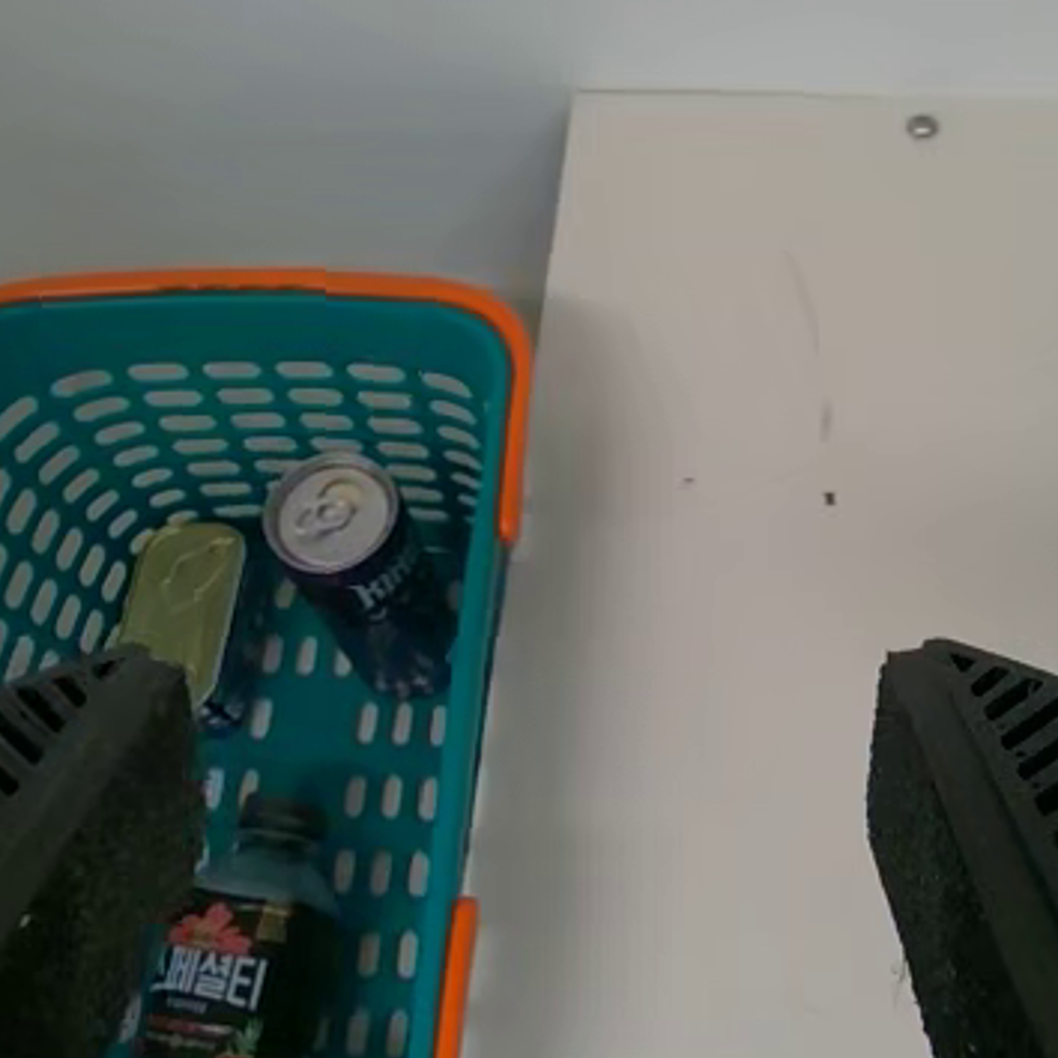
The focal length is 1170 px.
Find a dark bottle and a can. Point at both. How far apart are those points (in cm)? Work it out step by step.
Dark bottle: at (243, 984), depth: about 47.7 cm
Can: at (336, 521), depth: about 47.1 cm
Gap in the image plane: about 19.4 cm
Depth gap = 47.7 - 47.1 = 0.6 cm
Total distance = sqrt(gap in the image plane^2 + depth gap^2) = sqrt(19.4^2 + 0.6^2) = 19.4 cm
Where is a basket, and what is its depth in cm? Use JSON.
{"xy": [37, 422], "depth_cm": 52.9}
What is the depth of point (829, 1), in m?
0.518
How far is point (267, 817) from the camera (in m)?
0.522
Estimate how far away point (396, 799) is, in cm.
57.6
